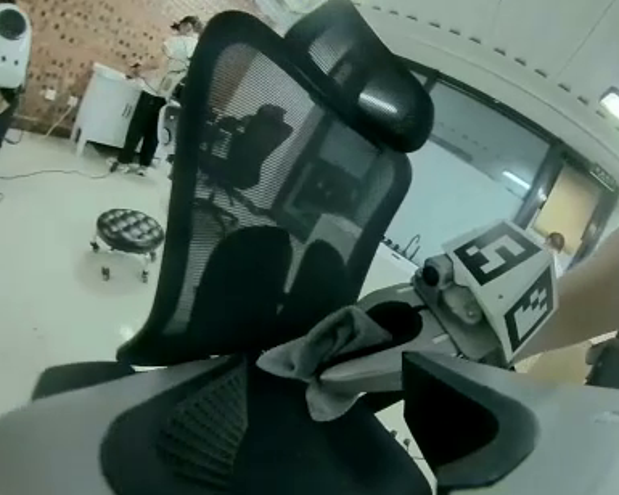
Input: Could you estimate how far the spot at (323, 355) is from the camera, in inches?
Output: Roughly 6.7 inches.
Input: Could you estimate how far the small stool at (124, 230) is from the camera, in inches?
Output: Roughly 40.3 inches.
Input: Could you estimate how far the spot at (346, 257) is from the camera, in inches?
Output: Roughly 21.1 inches.
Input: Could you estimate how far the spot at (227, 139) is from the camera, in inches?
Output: Roughly 11.9 inches.
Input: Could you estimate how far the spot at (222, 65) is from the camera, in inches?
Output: Roughly 10.2 inches.
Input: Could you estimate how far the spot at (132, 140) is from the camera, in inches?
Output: Roughly 76.8 inches.
